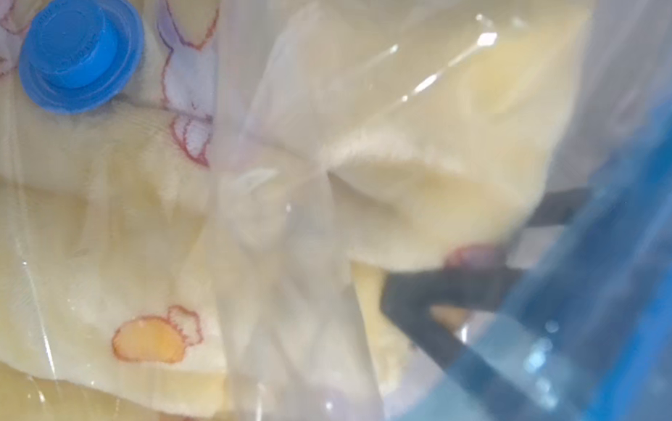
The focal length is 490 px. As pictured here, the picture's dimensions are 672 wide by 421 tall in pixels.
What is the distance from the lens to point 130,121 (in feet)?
0.65

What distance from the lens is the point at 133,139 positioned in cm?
19.8

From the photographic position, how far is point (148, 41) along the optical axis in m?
0.20

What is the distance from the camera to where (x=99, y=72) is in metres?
0.20

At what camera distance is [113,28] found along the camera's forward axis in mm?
200

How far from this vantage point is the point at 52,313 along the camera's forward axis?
18.3cm

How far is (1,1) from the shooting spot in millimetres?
212

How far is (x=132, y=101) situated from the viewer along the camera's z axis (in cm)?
20.1

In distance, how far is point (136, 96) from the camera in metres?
0.20
